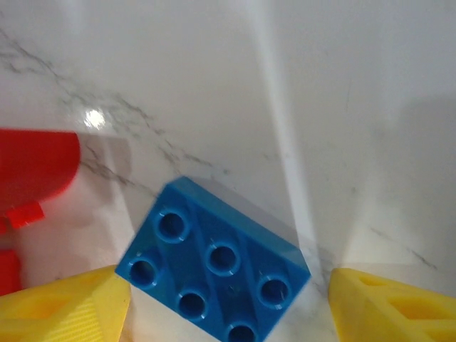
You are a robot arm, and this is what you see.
Prompt: Up-down offset from the TCP line to the blue lego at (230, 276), per the wrist camera? Reply in plain English.
Response: Moving 1.4 cm up aligns it.

